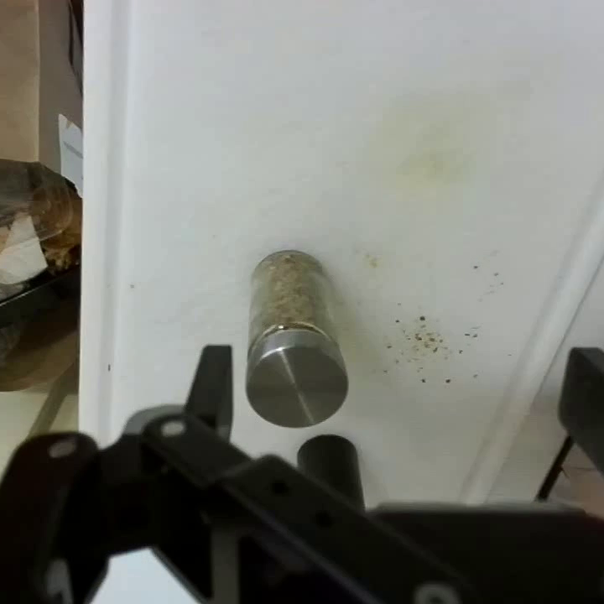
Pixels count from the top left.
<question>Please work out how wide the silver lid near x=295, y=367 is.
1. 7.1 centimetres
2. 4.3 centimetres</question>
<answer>2</answer>
